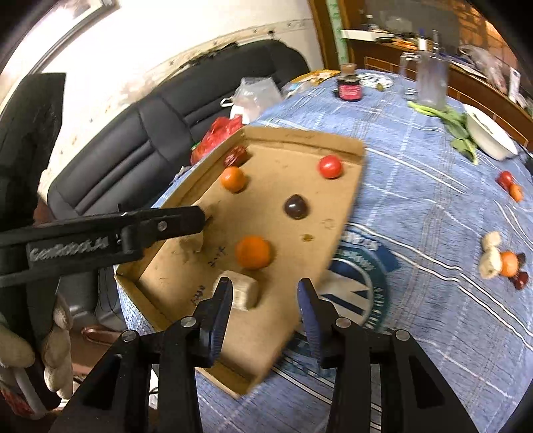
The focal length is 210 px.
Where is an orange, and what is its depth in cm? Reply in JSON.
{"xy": [252, 251], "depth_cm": 18.7}
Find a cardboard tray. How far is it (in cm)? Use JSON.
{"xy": [167, 283], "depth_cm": 21.5}
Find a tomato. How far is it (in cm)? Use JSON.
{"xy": [330, 166], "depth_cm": 23.0}
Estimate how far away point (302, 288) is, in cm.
10.6
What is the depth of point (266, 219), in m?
0.233
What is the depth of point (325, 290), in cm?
17.8
